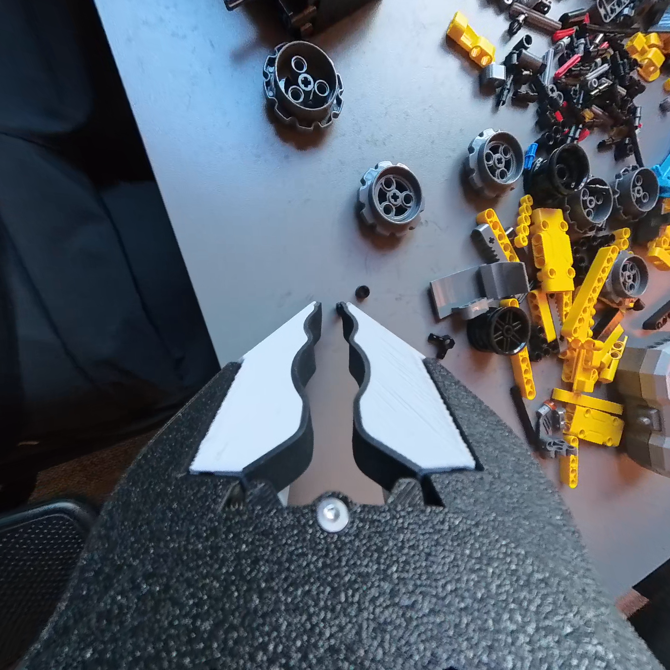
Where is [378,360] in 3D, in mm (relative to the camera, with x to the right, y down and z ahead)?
(15, 9, 96)

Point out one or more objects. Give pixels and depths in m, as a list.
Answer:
- tiny black brick bush (362, 291): 0.162 m

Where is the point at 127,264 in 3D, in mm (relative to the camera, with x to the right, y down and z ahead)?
(-154, -52, 208)

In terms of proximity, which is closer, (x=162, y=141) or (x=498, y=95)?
(x=162, y=141)

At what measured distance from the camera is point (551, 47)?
189mm

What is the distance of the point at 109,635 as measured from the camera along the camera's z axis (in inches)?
1.52

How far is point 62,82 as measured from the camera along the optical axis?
0.201m

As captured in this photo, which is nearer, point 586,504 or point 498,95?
point 498,95

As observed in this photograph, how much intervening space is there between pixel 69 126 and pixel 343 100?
206mm

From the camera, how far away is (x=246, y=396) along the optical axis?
3.21 inches

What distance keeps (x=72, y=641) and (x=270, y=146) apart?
6.93 inches

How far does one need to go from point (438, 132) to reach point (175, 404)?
0.965 ft

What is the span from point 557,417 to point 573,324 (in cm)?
6.8

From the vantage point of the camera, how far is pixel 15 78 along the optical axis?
0.600 ft

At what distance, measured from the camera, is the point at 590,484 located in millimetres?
227

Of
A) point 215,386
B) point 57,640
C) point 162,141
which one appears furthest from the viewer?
point 162,141

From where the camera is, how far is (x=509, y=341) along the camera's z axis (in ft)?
0.567

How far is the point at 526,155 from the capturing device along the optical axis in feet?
0.606
